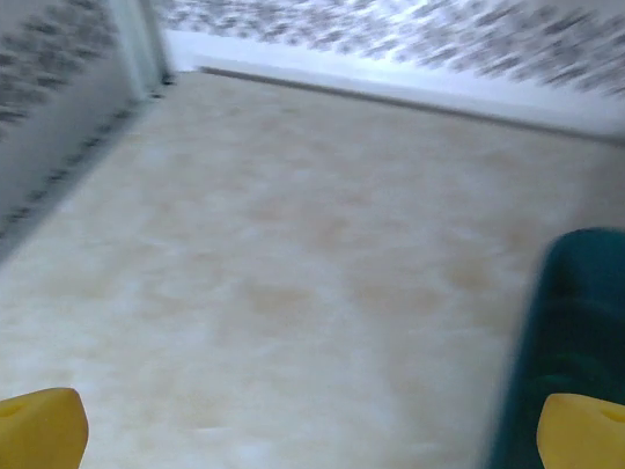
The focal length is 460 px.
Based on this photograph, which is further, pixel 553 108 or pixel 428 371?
pixel 553 108

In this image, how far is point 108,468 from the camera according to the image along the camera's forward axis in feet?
0.84

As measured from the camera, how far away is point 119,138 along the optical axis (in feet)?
1.54

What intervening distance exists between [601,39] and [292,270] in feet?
1.12

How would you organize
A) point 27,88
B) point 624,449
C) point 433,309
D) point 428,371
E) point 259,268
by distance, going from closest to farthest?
point 624,449 → point 428,371 → point 433,309 → point 259,268 → point 27,88

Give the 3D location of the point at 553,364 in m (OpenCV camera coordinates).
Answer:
(0.157, 0.084, 0.293)

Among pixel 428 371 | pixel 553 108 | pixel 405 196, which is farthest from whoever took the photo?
pixel 553 108

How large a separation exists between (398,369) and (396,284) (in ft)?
0.22

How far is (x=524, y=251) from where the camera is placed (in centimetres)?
35.8

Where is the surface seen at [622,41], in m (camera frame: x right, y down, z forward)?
(0.272, -0.170, 0.403)

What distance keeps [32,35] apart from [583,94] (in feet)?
1.72

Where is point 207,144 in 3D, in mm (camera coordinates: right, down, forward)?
(-104, -90, 455)

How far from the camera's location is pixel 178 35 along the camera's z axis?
0.54 m

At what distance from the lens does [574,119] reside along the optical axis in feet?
1.52

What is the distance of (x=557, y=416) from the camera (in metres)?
0.09

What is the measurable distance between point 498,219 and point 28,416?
1.209 feet

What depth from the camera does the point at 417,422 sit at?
0.893 ft

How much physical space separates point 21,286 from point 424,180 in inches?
13.52

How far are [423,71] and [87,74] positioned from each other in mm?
360

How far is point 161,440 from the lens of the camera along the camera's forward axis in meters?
0.27

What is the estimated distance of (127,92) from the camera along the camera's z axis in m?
0.56

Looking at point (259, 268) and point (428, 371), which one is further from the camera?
point (259, 268)

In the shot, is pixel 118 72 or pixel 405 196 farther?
pixel 118 72
